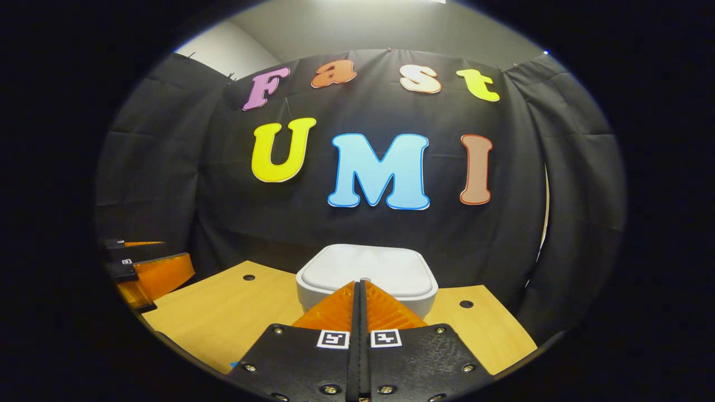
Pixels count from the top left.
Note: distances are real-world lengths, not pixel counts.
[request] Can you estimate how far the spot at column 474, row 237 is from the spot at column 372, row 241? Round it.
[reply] 0.40 m
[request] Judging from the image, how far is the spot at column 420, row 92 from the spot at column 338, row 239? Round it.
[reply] 0.73 m
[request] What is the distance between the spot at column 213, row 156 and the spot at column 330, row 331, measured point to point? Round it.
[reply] 1.04 m
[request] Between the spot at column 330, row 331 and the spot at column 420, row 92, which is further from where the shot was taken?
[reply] the spot at column 420, row 92
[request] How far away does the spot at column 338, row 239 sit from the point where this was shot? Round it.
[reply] 0.63 m
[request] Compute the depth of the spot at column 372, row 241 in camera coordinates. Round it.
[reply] 0.62 m
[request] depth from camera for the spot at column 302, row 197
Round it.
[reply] 0.63 m
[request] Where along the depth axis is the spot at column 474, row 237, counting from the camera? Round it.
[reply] 0.58 m
